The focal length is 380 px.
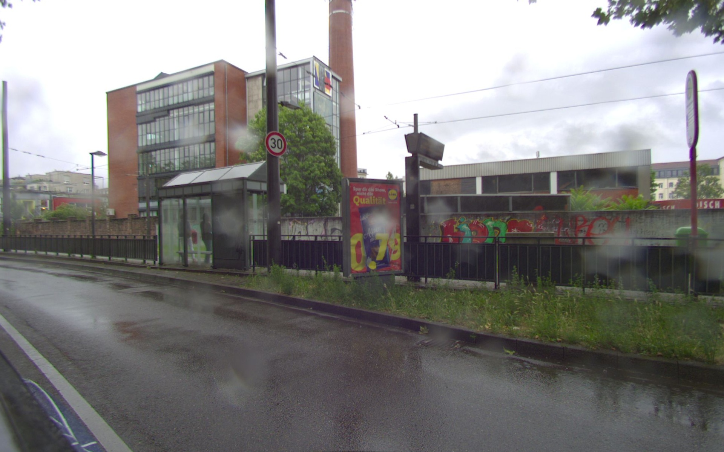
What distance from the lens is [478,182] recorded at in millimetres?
22969

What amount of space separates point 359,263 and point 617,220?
13.3 m

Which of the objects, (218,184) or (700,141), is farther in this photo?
(218,184)

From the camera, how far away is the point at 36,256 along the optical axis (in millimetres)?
19340

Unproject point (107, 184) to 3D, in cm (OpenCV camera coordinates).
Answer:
(-3040, -485, 4597)

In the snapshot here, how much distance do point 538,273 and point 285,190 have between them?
7.77 meters

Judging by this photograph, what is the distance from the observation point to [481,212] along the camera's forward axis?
55.3 feet

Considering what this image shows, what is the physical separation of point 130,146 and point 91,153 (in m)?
32.8

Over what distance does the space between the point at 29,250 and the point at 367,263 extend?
21828 millimetres

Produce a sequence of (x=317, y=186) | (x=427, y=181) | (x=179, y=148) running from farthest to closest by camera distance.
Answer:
(x=179, y=148) > (x=317, y=186) > (x=427, y=181)

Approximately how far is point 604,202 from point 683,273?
39.1 ft

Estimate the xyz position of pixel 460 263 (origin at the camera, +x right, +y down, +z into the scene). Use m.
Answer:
(1.90, 0.68, 6.83)

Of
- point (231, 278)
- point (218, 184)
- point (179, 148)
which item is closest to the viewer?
point (231, 278)

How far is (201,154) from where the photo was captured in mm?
40125

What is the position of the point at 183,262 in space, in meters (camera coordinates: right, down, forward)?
(-5.90, 1.25, 12.84)

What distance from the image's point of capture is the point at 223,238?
11.0m

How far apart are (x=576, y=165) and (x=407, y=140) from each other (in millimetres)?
16642

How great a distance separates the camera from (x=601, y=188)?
2021 cm

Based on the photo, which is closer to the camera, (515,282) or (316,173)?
(515,282)

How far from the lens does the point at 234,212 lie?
10.7 meters

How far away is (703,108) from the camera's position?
566cm

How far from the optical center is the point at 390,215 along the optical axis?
752 centimetres

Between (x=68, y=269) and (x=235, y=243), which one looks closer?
(x=235, y=243)
